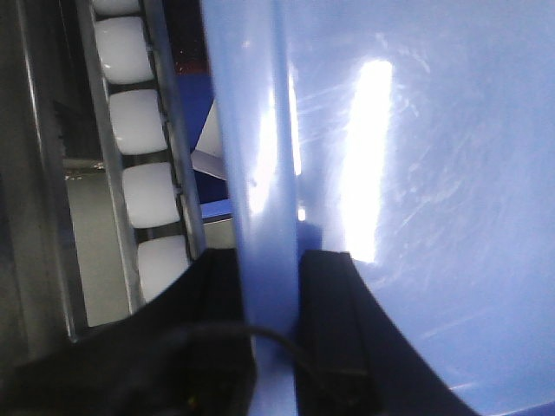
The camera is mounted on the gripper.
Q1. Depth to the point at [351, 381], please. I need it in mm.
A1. 69 mm.

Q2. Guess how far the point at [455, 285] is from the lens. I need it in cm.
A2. 15.1 cm.

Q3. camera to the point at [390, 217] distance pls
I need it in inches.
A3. 5.6 in.

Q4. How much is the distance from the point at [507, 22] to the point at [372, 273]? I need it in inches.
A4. 3.5 in.

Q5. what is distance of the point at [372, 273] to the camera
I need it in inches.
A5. 5.8 in.

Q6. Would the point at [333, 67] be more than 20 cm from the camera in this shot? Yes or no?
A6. No.

